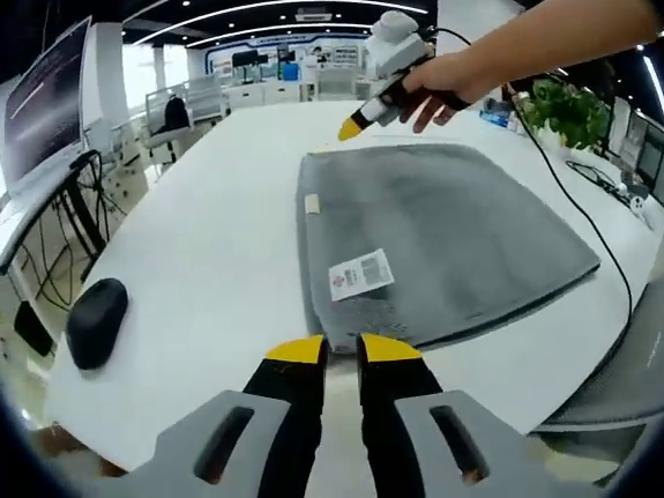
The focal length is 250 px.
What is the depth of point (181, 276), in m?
0.186
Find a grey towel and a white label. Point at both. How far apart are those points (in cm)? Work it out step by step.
Grey towel: at (453, 232), depth: about 25.3 cm
White label: at (360, 275), depth: about 19.9 cm
Offset across the image: about 10.9 cm
Depth offset = 25.3 - 19.9 = 5.4 cm
Straight-line distance = sqrt(offset across the image^2 + depth offset^2) = sqrt(10.9^2 + 5.4^2) = 12.2 cm
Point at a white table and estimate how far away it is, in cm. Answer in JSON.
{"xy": [210, 232], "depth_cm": 24.0}
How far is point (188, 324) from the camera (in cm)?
14.9
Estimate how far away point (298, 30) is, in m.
4.752
